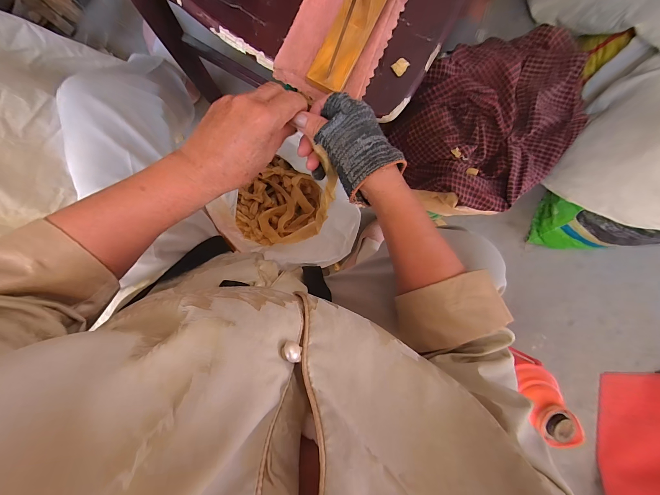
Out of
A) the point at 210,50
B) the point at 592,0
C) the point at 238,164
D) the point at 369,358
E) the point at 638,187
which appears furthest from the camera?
the point at 592,0

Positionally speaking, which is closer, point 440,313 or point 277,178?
point 440,313

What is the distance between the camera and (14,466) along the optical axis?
9.9cm

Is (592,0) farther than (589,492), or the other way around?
(589,492)

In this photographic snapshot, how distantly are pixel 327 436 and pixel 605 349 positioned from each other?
1.12 meters

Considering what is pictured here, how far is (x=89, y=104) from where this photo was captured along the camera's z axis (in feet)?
1.22

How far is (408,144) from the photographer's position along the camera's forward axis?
0.59 m

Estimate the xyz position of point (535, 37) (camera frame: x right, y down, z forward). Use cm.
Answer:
(41.3, -42.0, 56.4)

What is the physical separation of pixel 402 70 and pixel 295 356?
384 mm

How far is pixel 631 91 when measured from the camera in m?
0.61

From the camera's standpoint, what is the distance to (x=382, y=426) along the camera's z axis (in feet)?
0.55

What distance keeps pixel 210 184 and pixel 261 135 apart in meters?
0.06

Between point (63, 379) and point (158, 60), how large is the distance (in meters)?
0.68

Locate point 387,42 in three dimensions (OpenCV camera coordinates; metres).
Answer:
(0.076, -0.269, 0.370)

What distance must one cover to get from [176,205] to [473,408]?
0.27 meters

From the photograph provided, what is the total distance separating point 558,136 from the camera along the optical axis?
0.55 metres

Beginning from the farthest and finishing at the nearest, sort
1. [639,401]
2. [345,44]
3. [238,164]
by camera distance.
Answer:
[639,401]
[345,44]
[238,164]

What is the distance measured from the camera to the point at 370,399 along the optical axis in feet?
0.57

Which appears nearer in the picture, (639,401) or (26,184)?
(26,184)

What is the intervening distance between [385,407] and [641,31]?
93.1 cm

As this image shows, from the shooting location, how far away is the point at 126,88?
0.42 m

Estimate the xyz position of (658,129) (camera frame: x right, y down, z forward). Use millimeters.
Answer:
(643, -230, 550)

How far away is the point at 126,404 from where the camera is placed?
0.393 ft
